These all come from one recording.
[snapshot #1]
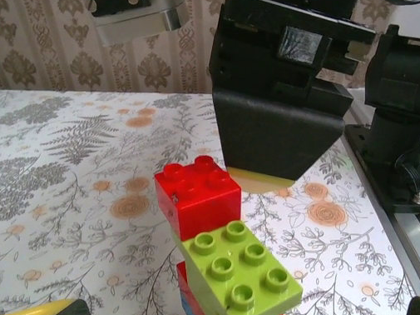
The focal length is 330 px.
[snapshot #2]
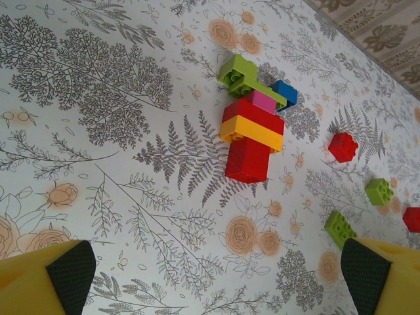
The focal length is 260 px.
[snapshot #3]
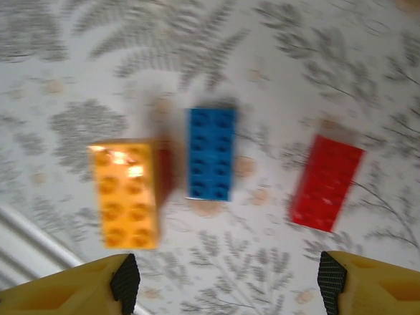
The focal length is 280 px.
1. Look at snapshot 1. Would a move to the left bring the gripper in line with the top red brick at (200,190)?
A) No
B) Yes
B
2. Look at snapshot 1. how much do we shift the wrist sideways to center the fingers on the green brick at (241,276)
2 mm to the left.
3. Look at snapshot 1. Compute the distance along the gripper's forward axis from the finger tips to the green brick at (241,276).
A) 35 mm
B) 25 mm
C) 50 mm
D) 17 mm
A
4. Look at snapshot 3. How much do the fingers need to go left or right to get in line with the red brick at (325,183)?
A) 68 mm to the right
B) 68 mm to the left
A
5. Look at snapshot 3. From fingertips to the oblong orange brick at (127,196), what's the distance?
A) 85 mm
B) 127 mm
A
